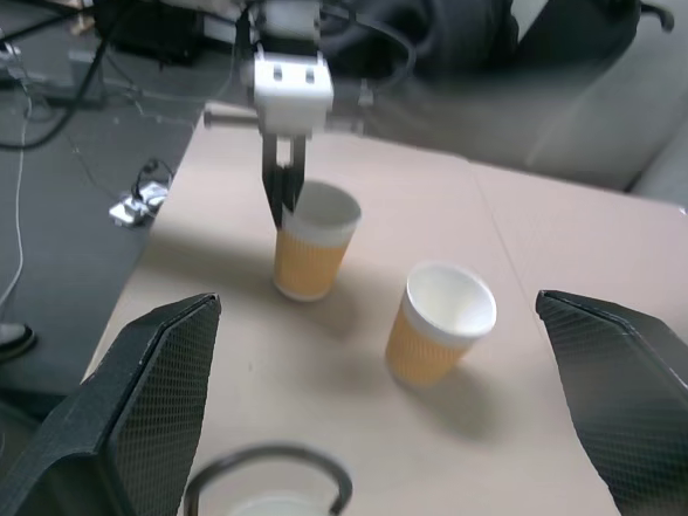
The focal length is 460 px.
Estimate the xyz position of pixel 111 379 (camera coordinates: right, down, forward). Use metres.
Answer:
(-0.034, 0.018, 0.065)

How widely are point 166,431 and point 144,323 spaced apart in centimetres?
1.9

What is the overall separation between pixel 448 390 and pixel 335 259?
143 mm

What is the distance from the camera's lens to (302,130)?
12.37 inches

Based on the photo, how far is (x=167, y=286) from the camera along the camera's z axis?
38.4 cm

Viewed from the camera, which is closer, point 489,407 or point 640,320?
point 640,320

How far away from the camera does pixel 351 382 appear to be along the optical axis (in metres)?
0.36

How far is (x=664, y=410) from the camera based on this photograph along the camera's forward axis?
6.6 centimetres

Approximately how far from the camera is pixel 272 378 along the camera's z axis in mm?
345

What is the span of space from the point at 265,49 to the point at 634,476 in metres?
0.30

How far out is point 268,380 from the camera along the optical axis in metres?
0.34

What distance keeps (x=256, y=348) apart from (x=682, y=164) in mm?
945

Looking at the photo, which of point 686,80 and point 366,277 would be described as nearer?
point 366,277

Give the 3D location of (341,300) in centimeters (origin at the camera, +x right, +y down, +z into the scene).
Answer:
(-0.2, 3.9, 42.2)

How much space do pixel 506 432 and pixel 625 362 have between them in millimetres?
318

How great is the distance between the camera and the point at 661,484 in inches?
2.61

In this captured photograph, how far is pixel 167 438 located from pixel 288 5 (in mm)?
297

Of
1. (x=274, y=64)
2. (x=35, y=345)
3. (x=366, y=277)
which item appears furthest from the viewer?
(x=35, y=345)

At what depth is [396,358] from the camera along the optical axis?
0.37 metres

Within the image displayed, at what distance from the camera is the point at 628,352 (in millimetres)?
73

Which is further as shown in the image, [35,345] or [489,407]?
[35,345]

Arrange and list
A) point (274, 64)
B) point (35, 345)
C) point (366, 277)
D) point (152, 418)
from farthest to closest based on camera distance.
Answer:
point (35, 345), point (366, 277), point (274, 64), point (152, 418)

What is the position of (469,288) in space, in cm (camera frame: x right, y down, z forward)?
(9.7, 2.3, 35.4)
